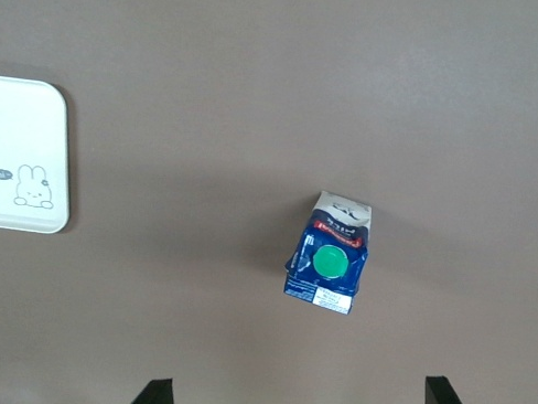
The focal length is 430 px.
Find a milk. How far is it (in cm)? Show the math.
Pixel: (327, 259)
Opposite edges: (300, 240), (364, 263)
Size in pixels = sqrt((364 - 300)^2 + (263 - 240)^2) = 68 px
Physical size ≈ 6.9 cm
Distance = focal length * physical size / size in pixels = 430 * 6.9 / 68 = 43.6 cm
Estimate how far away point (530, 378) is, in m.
0.674
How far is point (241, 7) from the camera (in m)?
0.562
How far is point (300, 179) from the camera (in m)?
0.615
